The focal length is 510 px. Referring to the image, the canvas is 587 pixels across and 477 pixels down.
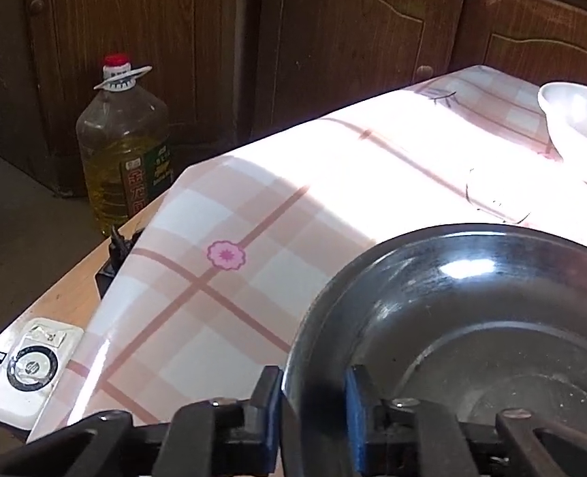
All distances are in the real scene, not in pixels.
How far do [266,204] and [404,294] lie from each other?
12.2 cm

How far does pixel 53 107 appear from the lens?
0.92m

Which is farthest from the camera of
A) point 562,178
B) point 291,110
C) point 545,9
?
point 291,110

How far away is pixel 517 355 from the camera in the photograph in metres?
0.19

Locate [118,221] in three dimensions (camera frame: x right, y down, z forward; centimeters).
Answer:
(-33.9, -3.4, 94.7)

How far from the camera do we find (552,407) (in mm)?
172

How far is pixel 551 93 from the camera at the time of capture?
414 mm

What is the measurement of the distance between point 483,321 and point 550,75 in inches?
25.98

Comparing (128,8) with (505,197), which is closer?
(505,197)

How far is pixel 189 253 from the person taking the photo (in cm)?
25.7

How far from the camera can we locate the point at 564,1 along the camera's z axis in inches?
24.57

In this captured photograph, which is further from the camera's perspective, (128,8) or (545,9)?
(128,8)

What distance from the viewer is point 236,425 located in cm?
10.3

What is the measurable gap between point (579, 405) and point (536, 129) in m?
0.36

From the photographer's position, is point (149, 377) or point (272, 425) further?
point (149, 377)

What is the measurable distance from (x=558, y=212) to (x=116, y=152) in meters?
0.74

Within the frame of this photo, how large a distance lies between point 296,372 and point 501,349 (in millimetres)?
96

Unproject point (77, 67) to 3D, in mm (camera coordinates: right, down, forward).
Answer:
(-417, -330, 877)

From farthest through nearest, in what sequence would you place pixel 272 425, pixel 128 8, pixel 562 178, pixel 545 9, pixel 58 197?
pixel 58 197, pixel 128 8, pixel 545 9, pixel 562 178, pixel 272 425

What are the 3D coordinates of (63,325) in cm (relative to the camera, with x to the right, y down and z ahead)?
(-19.7, 7.2, 39.9)

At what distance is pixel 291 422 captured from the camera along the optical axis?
131mm

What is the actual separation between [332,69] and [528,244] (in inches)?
29.20

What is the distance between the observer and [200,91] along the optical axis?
0.98 meters
